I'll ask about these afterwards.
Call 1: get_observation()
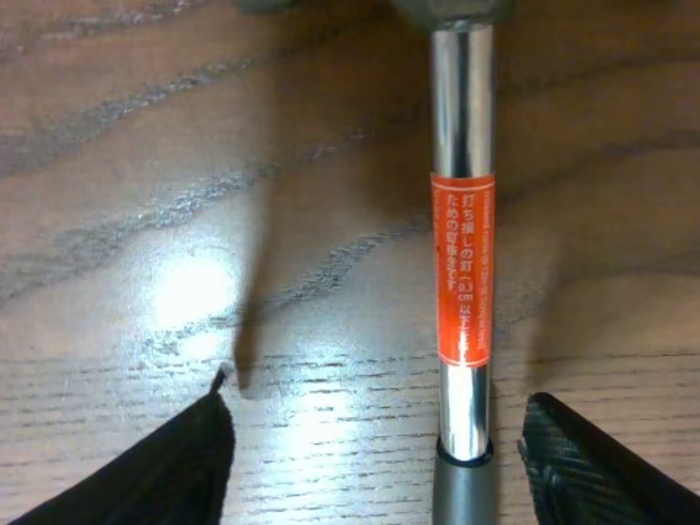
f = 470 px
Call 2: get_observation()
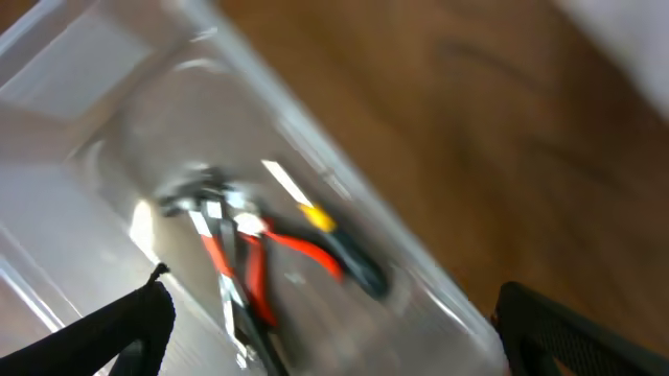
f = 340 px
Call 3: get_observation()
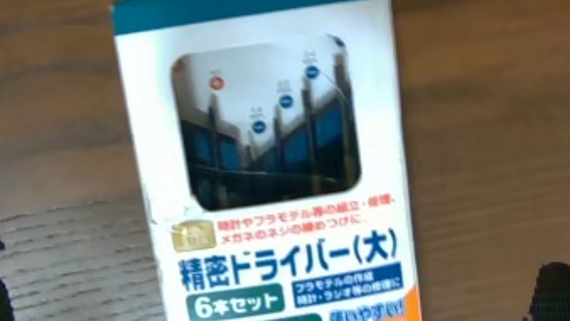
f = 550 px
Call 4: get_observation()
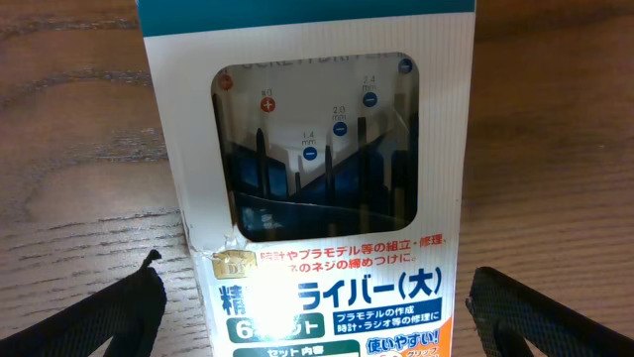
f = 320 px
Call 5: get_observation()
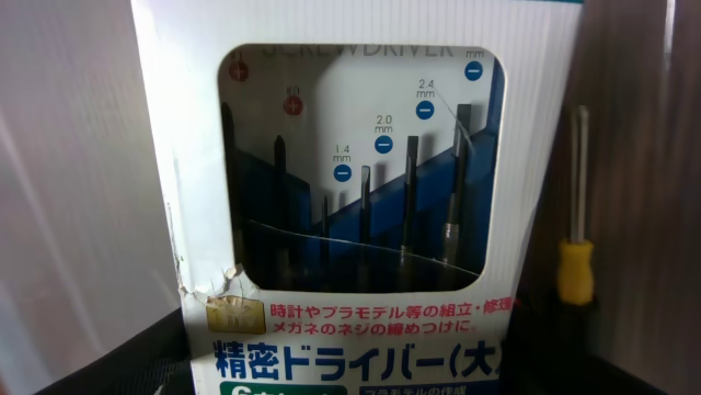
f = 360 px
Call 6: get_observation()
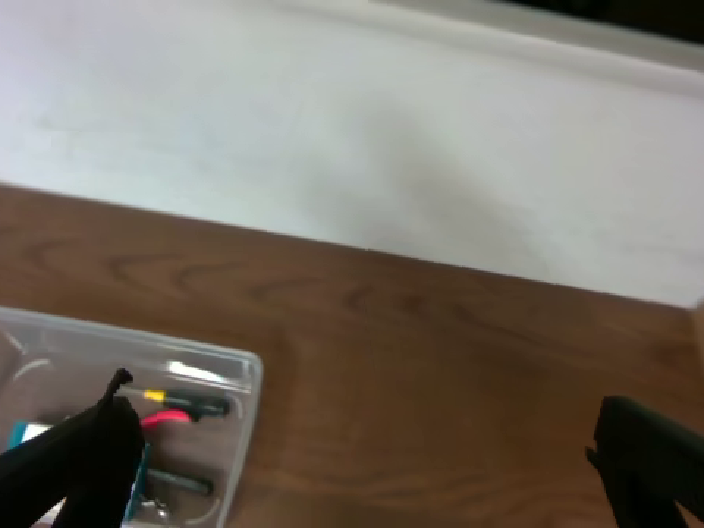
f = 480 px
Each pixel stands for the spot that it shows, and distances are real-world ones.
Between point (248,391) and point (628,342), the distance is 563 mm.
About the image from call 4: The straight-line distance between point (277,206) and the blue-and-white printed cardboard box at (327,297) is 29 mm.
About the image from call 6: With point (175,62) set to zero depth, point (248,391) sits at 97 mm.
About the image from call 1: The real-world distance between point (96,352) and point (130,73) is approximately 59 mm.
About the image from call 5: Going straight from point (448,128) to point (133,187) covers 162 mm.
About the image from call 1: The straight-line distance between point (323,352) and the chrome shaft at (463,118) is 56 mm.
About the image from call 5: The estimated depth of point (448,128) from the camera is 73 mm.
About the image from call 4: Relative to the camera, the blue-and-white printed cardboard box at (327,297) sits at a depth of 91 mm.
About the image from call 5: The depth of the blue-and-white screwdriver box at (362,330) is 75 mm.
